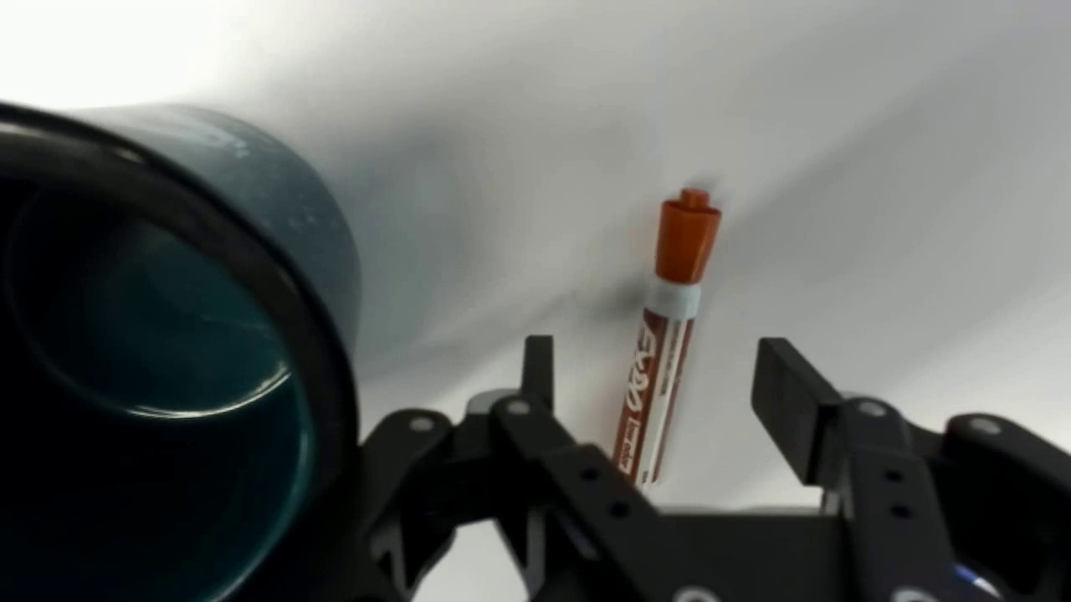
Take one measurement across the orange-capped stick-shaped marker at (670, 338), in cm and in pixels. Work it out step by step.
Actual size: about 1.8 cm
Endpoints: (639, 332), (689, 342)
Size in the image = sqrt((689 - 639)^2 + (342 - 332)^2) = 51 px
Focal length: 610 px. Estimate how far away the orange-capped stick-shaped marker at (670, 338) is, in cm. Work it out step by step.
Depth = focal length * actual size / size in the image = 610 * 1.8 / 51 = 21.5 cm
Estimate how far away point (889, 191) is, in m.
0.23
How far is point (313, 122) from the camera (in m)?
0.18
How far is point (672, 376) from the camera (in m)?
0.22
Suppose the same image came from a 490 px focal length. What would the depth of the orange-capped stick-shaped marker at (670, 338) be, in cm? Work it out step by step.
Depth = focal length * actual size / size in the image = 490 * 1.8 / 51 = 17.3 cm
